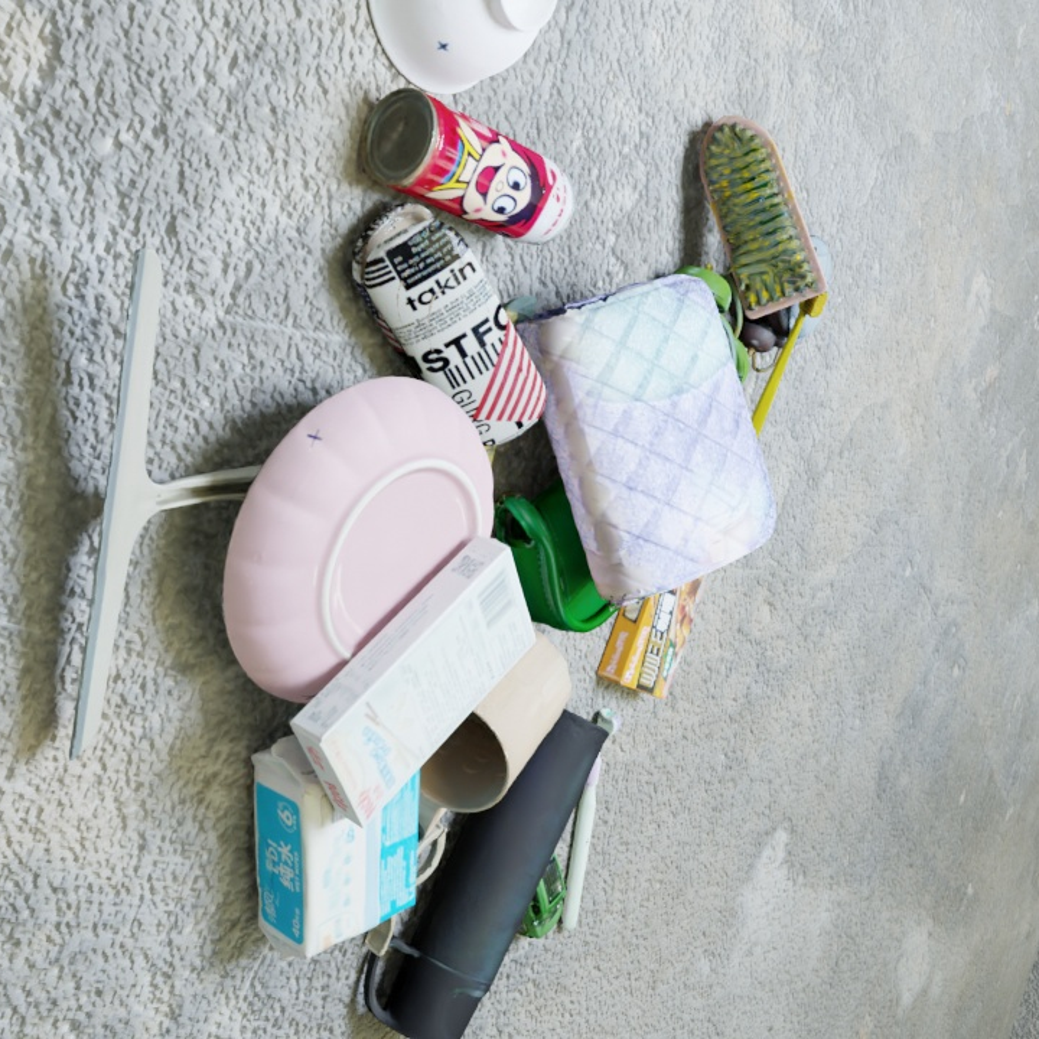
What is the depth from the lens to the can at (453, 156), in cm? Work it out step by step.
Edges: (365, 118), (570, 220)
True size parallel to the image plane ≈ 13.0 cm
Size in pixels = √((570 − 365)² + (220 − 118)²) = 229 px
Focal length ≈ 1320 px
Depth = focal length × true size ÷ size in pixels = 1320 × 13.0 ÷ 229 = 74.9 cm
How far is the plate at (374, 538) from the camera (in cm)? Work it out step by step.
Edges: (230, 649), (472, 423)
True size parallel to the image plane ≈ 18.2 cm
Size in pixels = √((472 − 230)² + (649 − 423)²) = 331 px
Depth = focal length × true size ÷ size in pixels = 1320 × 18.2 ÷ 331 = 72.6 cm
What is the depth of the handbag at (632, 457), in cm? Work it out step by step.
Edges: (610, 292), (695, 580)
True size parallel to the image plane ≈ 19.5 cm
Size in pixels = √((695 − 610)² + (580 − 292)²) = 300 px
Depth = focal length × true size ÷ size in pixels = 1320 × 19.5 ÷ 300 = 85.8 cm
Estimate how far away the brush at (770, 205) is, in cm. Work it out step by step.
Edges: (718, 118), (788, 306)
True size parallel to the image plane ≈ 14.8 cm
Size in pixels = √((788 − 718)² + (306 − 118)²) = 201 px
Depth = focal length × true size ÷ size in pixels = 1320 × 14.8 ÷ 201 = 97.2 cm
